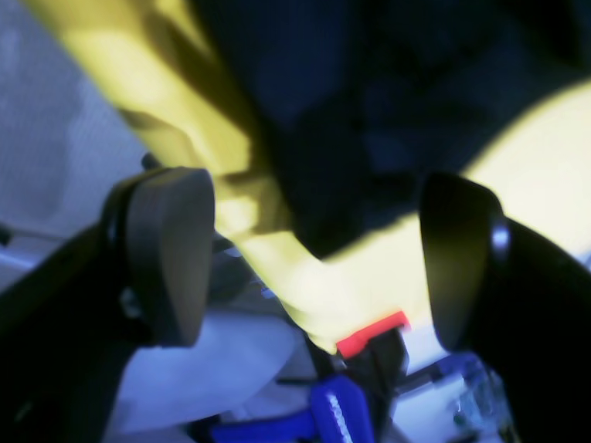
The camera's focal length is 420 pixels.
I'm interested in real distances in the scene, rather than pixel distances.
how far apart the point at (154, 35) and the point at (242, 227)
Roughly is fine.
Answer: 79 mm
How far is the point at (378, 272) from where the picture was taken? Roughly is fine.
Answer: 224 mm
The point at (348, 414) vs the point at (110, 46): is the first one farther from the camera? (Y/N)
Answer: Y
